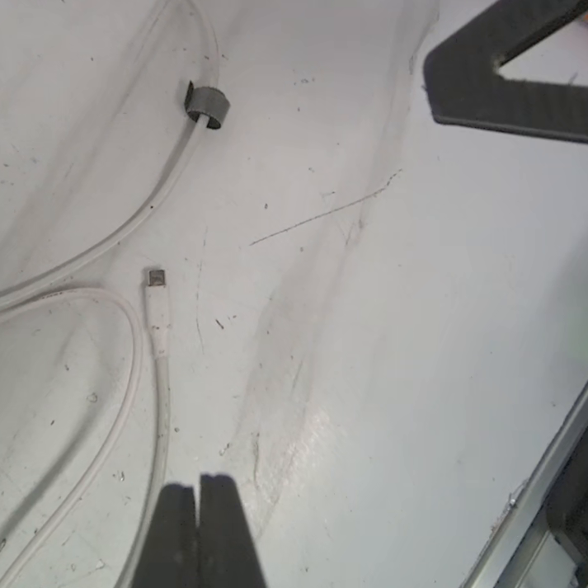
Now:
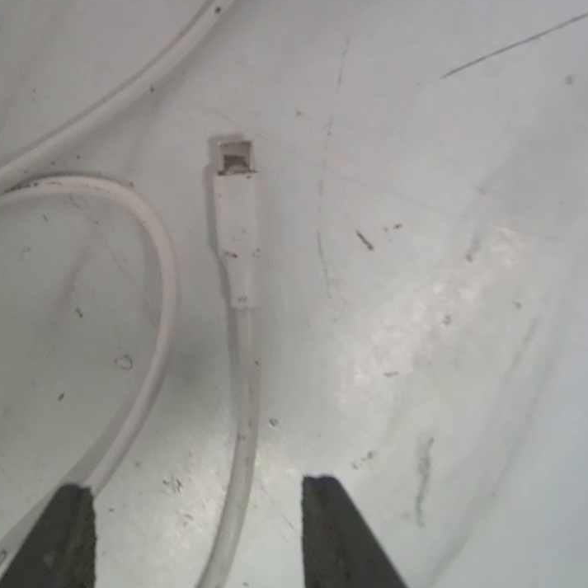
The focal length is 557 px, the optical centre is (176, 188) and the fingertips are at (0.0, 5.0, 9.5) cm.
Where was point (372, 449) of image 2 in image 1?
[229, 442]
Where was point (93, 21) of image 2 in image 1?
[85, 208]
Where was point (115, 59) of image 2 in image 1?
[96, 227]
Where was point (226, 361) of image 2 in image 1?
[152, 392]
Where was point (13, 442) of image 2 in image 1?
[18, 456]
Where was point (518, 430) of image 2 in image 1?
[298, 425]
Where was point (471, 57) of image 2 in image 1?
[260, 237]
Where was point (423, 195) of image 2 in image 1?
[244, 301]
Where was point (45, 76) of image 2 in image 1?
[58, 233]
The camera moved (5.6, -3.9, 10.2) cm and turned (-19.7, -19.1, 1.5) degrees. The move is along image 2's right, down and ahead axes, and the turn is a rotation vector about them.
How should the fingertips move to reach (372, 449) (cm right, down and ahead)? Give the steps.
In image 1: (229, 442)
Lens distortion: small
Without the rotation = (229, 442) rotated by (19.7, 19.1, -1.5) degrees = (422, 242)
Shift in y = 242 - 449 = -207 px
Pixels from centre = 242 - 188 = 54 px
Depth = (focal length · move down - pixels from centre · move ahead) / shift = (557 · (-3.9) - 54 · 10.2) / (-207) = (-2172.3 - 550.8) / (-207) = -2723.1 / (-207) = 13.2 cm
Right of the camera ≈ 4.6 cm
Down from the camera ≈ 5.8 cm
Offset = (right, down, depth) - fingertips = (4.6, 5.8, 13.2) - (0.0, 5.0, 9.5) = (4.6, 0.8, 3.7) cm
Between the fingers? no
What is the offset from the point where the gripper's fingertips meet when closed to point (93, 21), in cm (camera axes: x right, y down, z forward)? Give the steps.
In image 1: (85, 208)
Lens distortion: small
Without the rotation = (85, 208) rotated by (19.7, 19.1, -1.5) degrees = (272, 9)
Shift in x = 272 - 93 = 179 px
Pixels from centre = 272 - 176 = 96 px
Depth = (focal length · move right - pixels from centre · move ahead) / shift = (557 · 5.6 - 96 · 10.2) / 179 = (3119.2 - 979.2) / 179 = 2140 / 179 = 12.0 cm
Right of the camera ≈ -1.8 cm
Down from the camera ≈ -3.4 cm
Offset = (right, down, depth) - fingertips = (-1.8, -3.4, 12.0) - (0.0, 5.0, 9.5) = (-1.8, -8.4, 2.5) cm
Between the fingers? no
